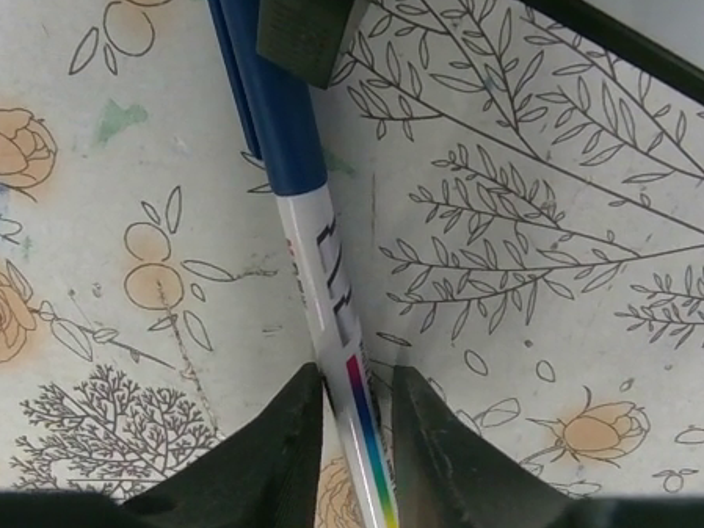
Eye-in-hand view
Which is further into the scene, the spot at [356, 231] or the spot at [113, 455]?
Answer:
the spot at [113, 455]
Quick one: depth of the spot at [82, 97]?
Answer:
5.1 inches
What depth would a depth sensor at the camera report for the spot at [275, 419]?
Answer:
4.2 inches
